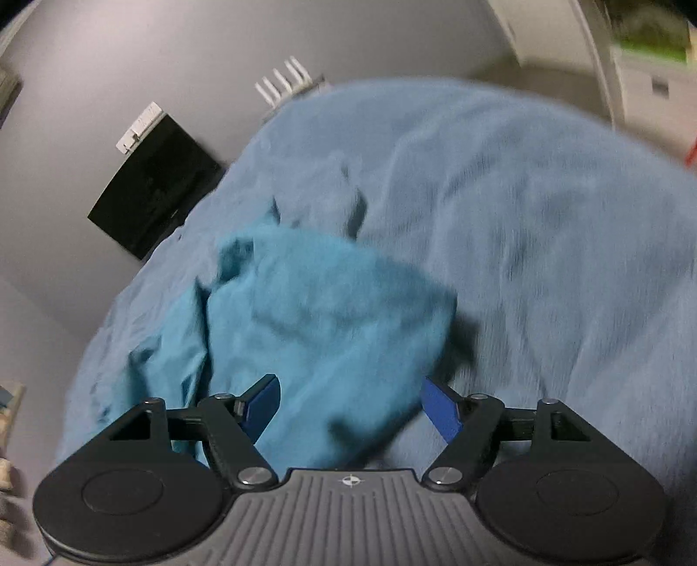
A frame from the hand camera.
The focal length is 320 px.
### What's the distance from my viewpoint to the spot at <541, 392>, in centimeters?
about 16.3 cm

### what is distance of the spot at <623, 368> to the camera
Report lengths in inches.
about 5.5 in

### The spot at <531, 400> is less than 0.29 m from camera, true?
yes

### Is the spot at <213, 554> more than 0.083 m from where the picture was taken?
no

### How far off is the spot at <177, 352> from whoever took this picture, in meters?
about 0.324 m

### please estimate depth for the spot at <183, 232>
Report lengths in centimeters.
about 88.4 cm

